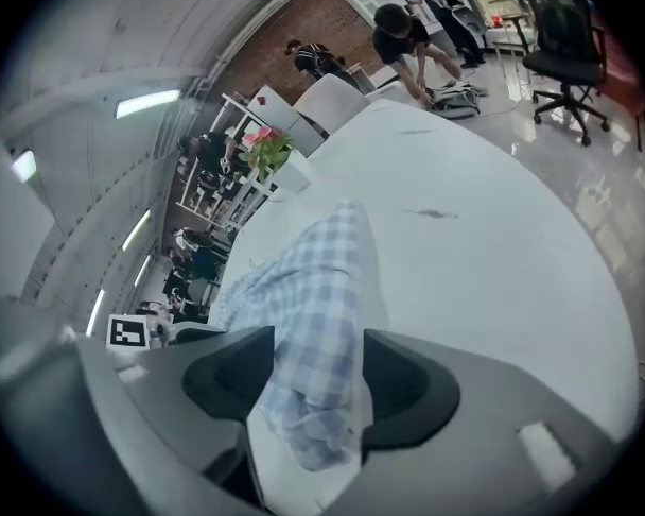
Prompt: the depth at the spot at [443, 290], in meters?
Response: 0.083 m

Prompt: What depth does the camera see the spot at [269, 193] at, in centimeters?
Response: 160.2 cm

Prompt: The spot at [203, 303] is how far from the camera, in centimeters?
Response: 238.9 cm

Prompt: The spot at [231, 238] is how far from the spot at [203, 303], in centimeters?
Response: 181.3 cm

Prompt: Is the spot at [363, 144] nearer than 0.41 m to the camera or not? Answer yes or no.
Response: yes

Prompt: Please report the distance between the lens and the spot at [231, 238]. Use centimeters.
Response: 364.5 cm

